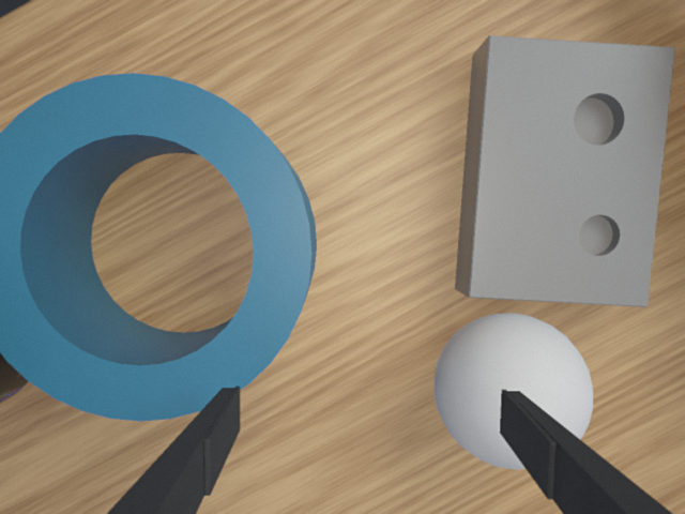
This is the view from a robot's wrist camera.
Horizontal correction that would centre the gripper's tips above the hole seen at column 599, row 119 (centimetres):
13.0 centimeters
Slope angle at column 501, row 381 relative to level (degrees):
36 degrees
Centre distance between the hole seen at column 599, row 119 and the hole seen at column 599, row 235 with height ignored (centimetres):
4.4 centimeters
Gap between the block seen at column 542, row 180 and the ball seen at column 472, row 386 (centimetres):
0.5 centimeters
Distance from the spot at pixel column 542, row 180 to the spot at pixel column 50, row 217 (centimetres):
18.0 centimeters
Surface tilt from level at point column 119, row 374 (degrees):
0 degrees
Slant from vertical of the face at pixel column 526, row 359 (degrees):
53 degrees
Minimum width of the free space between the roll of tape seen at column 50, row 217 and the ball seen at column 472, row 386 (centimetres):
5.6 centimeters
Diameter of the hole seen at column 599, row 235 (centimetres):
1.6 centimeters
